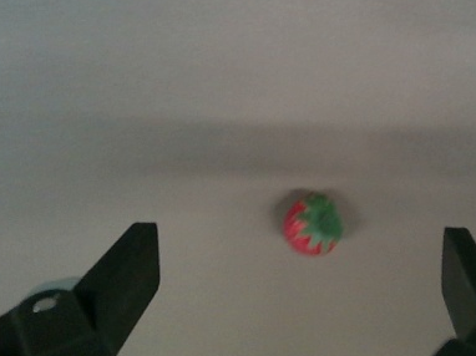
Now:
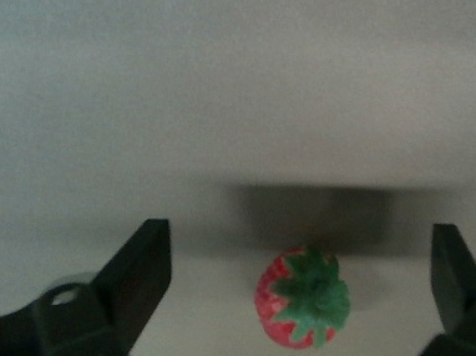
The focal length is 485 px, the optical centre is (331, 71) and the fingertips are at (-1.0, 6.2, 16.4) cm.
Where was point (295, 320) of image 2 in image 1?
[310, 235]
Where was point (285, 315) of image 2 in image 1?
[304, 232]
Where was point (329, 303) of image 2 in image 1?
[331, 225]
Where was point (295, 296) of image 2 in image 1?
[310, 221]
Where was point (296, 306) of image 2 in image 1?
[311, 226]
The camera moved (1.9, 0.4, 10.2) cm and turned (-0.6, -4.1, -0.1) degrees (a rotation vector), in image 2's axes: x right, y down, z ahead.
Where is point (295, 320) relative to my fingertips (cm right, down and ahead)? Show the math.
Match in image 1: (310, 235)
Lens distortion: small
With the camera's turn undone = (310, 235) rotated by (0.6, 4.1, 0.1) degrees = (344, 229)
Shift in y = 229 - 320 = -91 px
Pixels from centre = 229 - 71 = 158 px
Depth = (focal length * move down - pixels from centre * move ahead) / shift = (485 * 0.4 - 158 * 10.2) / (-91) = (194 - 1611.6) / (-91) = -1417.6 / (-91) = 15.6 cm
Right of the camera = (x - centre x) * depth / focal length = (295 - 331) * 15.6 / 485 = -1.2 cm
Down from the camera = (y - centre y) * depth / focal length = (320 - 71) * 15.6 / 485 = 8.0 cm
Offset = (right, down, depth) - fingertips = (-1.2, 8.0, 15.6) - (-1.0, 6.2, 16.4) = (-0.2, 1.8, -0.8) cm
Between the fingers? maybe
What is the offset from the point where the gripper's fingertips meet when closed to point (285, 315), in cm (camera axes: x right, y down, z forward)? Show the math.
Match in image 1: (304, 232)
Lens distortion: small
With the camera's turn undone = (304, 232) rotated by (0.6, 4.1, 0.1) degrees = (338, 226)
Shift in y = 226 - 315 = -89 px
Pixels from centre = 226 - 71 = 155 px
Depth = (focal length * move down - pixels from centre * move ahead) / shift = (485 * 0.4 - 155 * 10.2) / (-89) = (194 - 1581) / (-89) = -1387 / (-89) = 15.6 cm
Right of the camera = (x - centre x) * depth / focal length = (285 - 331) * 15.6 / 485 = -1.5 cm
Down from the camera = (y - centre y) * depth / focal length = (315 - 71) * 15.6 / 485 = 7.8 cm
Offset = (right, down, depth) - fingertips = (-1.5, 7.8, 15.6) - (-1.0, 6.2, 16.4) = (-0.5, 1.6, -0.8) cm
Between the fingers? maybe
